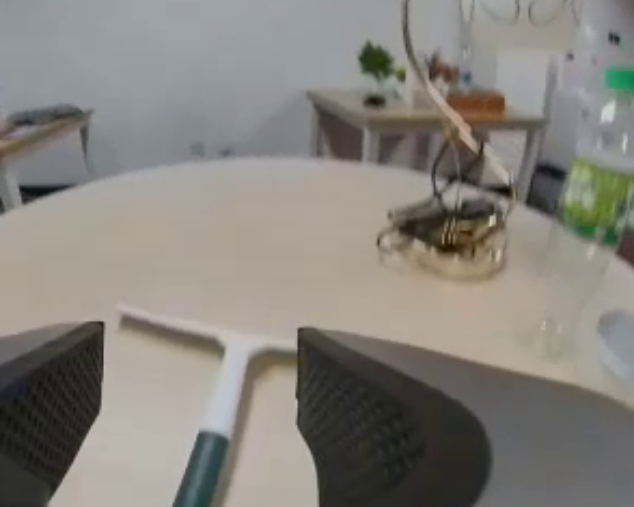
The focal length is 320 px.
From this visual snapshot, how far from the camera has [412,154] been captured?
2.552m

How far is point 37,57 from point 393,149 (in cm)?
271.9

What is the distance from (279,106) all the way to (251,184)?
1.725 metres

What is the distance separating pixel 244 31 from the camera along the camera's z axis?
1.719 metres

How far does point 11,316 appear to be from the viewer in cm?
26.2

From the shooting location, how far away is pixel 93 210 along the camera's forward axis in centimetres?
46.8

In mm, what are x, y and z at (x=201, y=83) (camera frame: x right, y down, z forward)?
(-716, -1109, 1840)

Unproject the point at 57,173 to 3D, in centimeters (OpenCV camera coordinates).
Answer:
(-192.9, -51.3, 187.9)

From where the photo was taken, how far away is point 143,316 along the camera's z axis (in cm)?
31.0

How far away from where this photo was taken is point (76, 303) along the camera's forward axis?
30.5 centimetres

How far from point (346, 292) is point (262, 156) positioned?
2.085 meters

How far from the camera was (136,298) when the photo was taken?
0.330m

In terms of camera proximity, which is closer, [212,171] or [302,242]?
[302,242]

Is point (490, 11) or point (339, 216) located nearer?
point (490, 11)

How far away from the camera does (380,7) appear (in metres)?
1.878

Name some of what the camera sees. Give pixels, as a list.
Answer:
- handle [188,482]

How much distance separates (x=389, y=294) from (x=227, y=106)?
201.5cm

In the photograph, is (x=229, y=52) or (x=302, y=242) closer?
(x=302, y=242)
